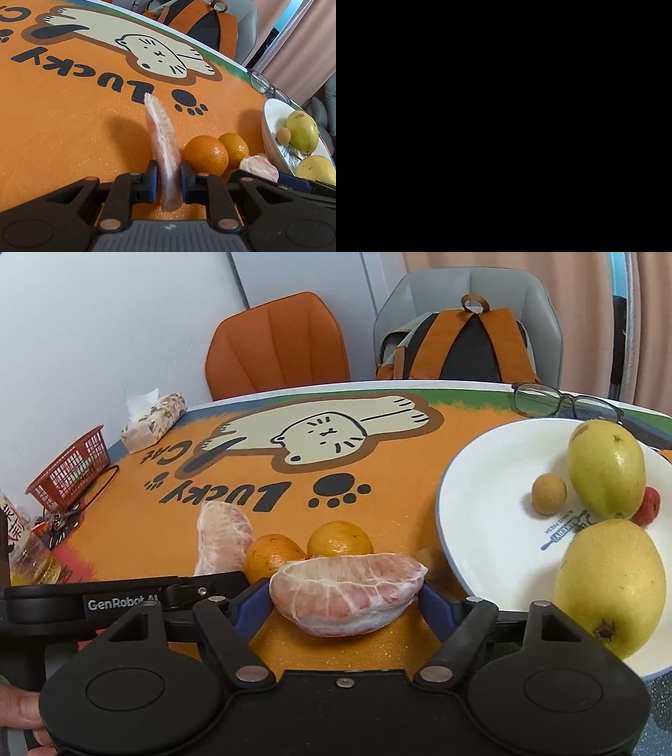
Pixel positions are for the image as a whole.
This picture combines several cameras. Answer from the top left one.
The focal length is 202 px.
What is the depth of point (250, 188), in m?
0.086
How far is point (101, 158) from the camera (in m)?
0.158
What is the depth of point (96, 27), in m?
0.294
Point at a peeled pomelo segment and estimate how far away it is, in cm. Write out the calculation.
Position in the image: (165, 148)
Opposite edges: (156, 97), (176, 210)
Apparent size = √((176 − 156)² + (210 − 97)²) = 115 px
Real size ≈ 8.5 cm
Distance = focal length × real size ÷ apparent size = 202 × 8.5 ÷ 115 = 14.9 cm
